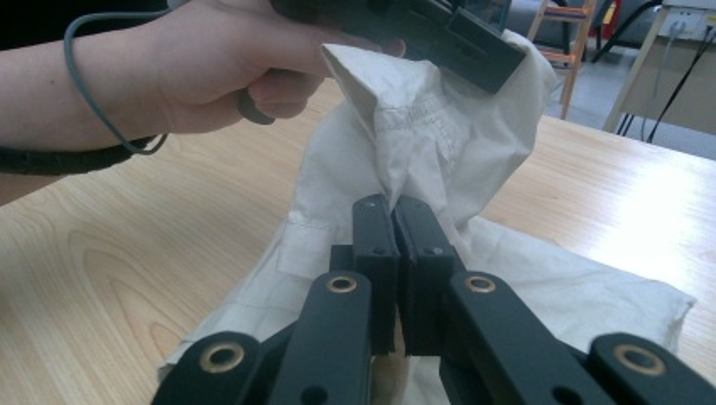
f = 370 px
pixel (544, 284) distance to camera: 22.0 cm
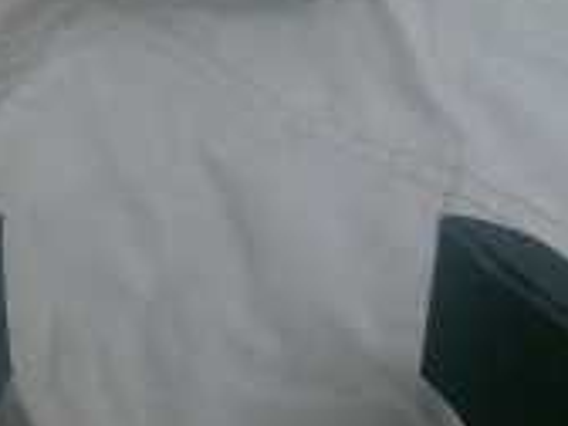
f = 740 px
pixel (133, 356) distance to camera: 10.6 cm
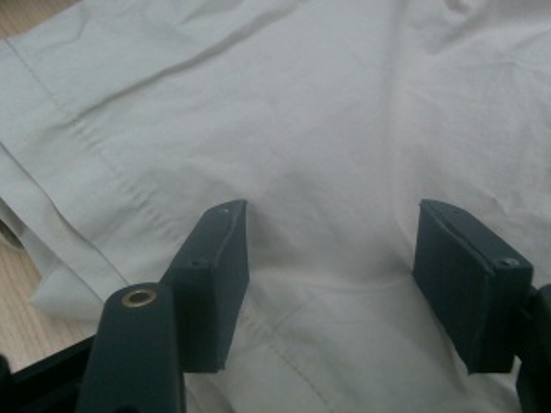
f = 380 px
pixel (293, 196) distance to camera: 10.1 cm
